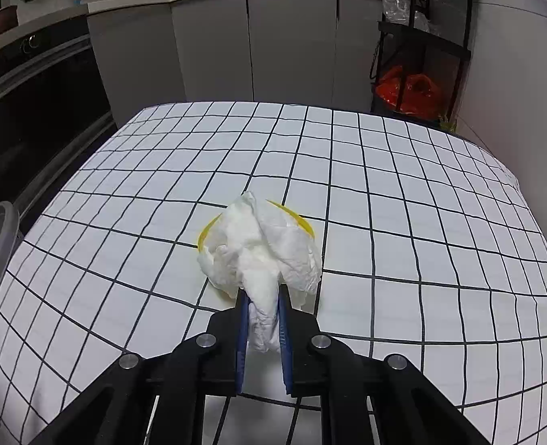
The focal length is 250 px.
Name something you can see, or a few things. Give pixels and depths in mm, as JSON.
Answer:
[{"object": "crumpled white paper towel", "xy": [261, 252], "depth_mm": 121}]

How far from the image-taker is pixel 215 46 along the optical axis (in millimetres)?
869

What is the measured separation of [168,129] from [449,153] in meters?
0.427

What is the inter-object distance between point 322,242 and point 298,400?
11.5 cm

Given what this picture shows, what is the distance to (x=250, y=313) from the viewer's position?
0.351 ft

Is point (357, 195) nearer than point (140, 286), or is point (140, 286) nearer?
point (140, 286)

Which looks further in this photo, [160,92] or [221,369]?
[160,92]

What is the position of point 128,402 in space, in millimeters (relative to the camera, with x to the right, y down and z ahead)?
(-39, 48, 45)

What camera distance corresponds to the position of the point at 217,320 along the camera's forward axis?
8.9 cm

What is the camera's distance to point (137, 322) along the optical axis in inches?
5.58

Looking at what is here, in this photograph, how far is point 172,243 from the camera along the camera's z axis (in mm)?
189

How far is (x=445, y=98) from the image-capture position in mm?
545

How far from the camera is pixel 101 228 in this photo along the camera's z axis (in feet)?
0.666

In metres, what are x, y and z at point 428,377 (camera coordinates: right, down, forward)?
(0.101, 0.096, 0.112)

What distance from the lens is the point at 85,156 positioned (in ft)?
1.862

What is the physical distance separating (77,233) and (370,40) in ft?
3.561

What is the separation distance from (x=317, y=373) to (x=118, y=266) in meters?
0.179

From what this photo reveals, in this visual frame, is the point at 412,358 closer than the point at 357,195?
Yes
